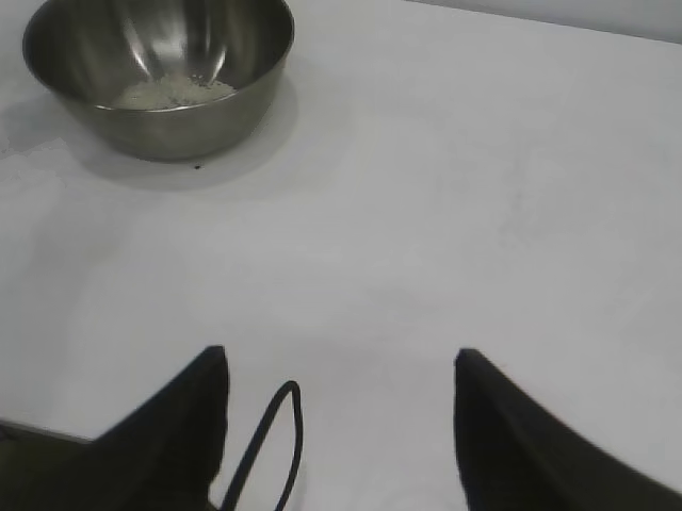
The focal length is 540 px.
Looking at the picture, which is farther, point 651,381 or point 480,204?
point 480,204

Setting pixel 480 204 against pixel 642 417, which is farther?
pixel 480 204

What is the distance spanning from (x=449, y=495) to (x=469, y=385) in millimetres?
238

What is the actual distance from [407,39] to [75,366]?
467mm

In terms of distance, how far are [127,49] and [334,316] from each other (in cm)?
34.5

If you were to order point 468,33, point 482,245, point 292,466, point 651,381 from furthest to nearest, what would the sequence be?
point 468,33
point 482,245
point 651,381
point 292,466

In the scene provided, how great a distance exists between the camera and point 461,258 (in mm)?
419

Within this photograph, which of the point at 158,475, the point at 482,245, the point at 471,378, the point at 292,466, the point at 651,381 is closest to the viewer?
the point at 158,475

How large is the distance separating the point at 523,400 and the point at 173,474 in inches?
2.37

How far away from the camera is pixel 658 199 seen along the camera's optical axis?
18.55 inches

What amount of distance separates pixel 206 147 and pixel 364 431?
26.1cm

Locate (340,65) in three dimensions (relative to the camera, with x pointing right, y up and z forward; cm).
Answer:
(-0.4, 18.6, 57.1)

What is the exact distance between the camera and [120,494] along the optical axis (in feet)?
0.223

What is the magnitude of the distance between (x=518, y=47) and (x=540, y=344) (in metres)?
0.375

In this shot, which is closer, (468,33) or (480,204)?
(480,204)

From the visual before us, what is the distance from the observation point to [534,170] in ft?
1.591

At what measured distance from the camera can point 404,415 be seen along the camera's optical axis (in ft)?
1.114

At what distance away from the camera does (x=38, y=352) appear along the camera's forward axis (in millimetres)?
352

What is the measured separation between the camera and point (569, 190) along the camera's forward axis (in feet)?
1.550

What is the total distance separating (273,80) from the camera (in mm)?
447

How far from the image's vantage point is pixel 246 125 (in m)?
0.465

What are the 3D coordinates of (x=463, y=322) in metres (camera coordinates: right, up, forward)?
(0.083, -0.055, 0.383)

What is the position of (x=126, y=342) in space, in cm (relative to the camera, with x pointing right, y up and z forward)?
(-14.3, -6.5, 36.0)
